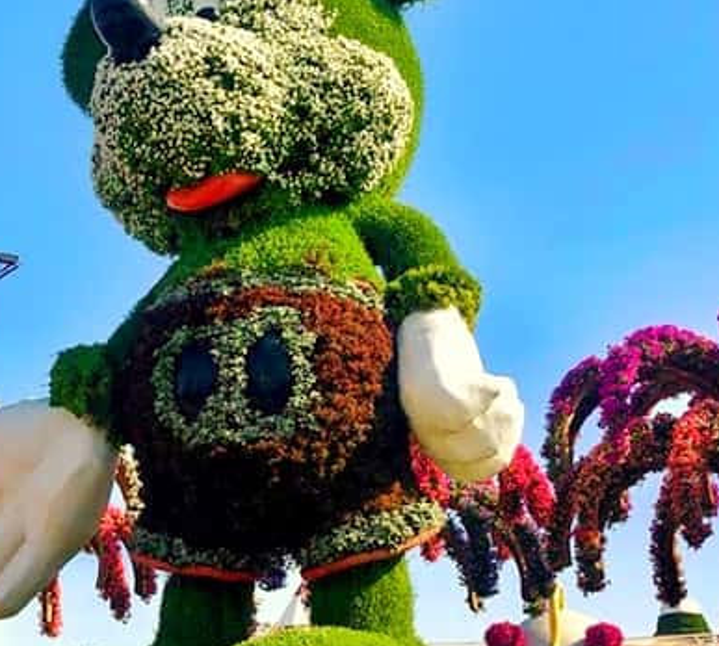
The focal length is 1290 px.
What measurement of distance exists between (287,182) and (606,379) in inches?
180

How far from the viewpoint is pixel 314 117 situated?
6543 millimetres

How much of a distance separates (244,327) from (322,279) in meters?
0.48

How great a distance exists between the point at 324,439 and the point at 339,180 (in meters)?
1.51

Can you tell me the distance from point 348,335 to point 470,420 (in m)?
0.70

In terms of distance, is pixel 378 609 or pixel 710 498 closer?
pixel 378 609

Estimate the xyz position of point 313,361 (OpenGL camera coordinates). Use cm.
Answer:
(-22, -18, -600)

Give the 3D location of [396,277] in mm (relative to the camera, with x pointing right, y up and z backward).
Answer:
(189, 234, -6658)

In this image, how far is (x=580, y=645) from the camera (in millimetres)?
11674

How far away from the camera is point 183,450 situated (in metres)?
6.07

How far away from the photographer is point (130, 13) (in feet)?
20.8

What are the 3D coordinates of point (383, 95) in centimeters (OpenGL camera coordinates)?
(12, 117, -669)

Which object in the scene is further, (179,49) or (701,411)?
(701,411)

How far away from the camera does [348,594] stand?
20.0 ft

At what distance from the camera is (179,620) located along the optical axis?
20.7ft

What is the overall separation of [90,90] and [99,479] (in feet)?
8.82

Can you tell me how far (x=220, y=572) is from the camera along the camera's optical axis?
6.29 meters

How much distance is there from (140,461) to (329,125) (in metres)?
1.96

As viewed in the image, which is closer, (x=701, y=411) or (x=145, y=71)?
(x=145, y=71)

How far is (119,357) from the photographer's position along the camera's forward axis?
6.71 metres

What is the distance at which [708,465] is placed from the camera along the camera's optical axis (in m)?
10.3
